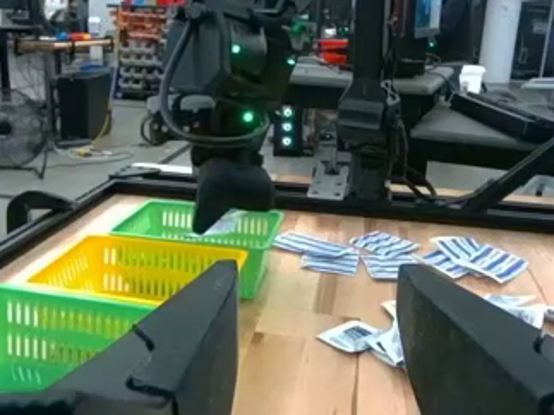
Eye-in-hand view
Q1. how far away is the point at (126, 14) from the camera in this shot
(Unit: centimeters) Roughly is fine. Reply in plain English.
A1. Looking through the camera, the point at (126, 14) is about 450 cm away.

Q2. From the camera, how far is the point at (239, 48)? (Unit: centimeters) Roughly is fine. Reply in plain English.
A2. Relative to the camera, the point at (239, 48) sits at a depth of 43 cm.

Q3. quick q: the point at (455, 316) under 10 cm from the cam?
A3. yep

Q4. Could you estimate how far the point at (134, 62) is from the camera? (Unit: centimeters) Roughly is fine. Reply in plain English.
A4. The distance between the lens and the point at (134, 62) is 429 cm.

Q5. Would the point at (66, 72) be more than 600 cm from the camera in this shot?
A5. nope

